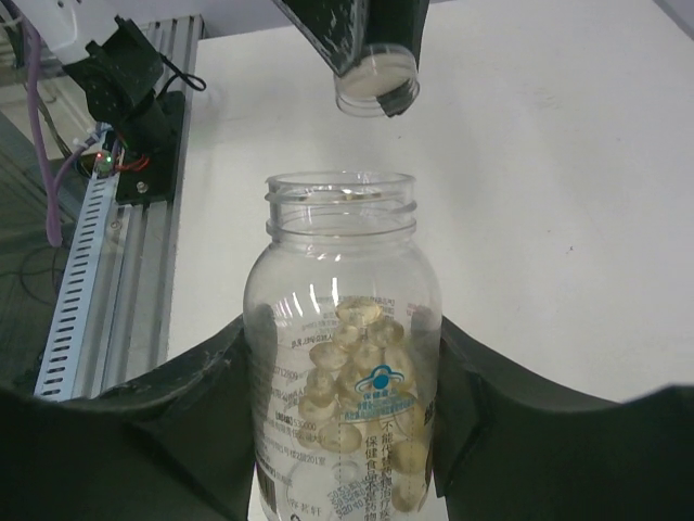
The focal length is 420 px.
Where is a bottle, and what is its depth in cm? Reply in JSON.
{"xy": [343, 295], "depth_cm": 9.2}
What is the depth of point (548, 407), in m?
0.06
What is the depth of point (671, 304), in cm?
38.4
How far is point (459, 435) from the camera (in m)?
0.09
